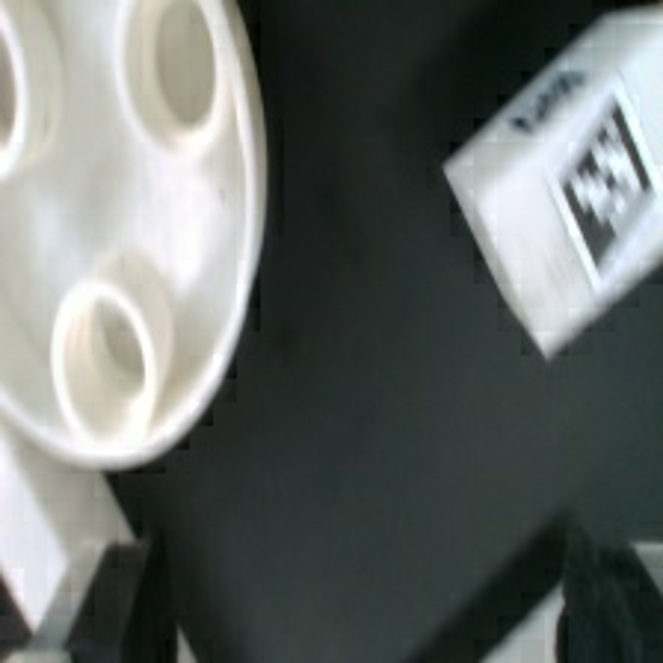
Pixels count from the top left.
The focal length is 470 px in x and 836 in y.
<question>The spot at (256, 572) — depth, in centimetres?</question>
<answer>18.9 cm</answer>
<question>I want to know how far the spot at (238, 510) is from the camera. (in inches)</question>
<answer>7.2 in</answer>
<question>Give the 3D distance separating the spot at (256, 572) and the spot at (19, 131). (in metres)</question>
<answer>0.118 m</answer>
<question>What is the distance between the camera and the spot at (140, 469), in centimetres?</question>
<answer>18.0 cm</answer>
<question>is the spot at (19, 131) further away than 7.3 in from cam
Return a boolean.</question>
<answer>false</answer>
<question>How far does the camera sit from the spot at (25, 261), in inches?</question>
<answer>6.2 in</answer>
